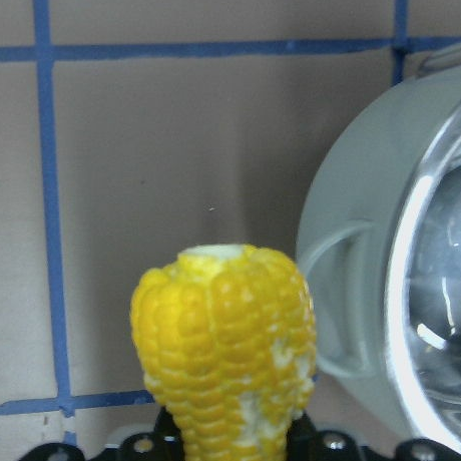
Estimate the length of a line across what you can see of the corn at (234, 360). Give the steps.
Actual size ~ 4.8 cm
Edge pixels: (139, 360), (315, 360)
Apparent size = 315 - 139 = 176 px
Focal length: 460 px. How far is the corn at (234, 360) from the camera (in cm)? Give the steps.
Depth = focal length * actual size / apparent size = 460 * 4.8 / 176 = 12.5 cm
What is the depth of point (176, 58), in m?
0.331
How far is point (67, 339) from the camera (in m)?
0.345
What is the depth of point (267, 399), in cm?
12.0
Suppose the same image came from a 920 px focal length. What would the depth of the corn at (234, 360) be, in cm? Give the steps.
Depth = focal length * actual size / apparent size = 920 * 4.8 / 176 = 25.1 cm
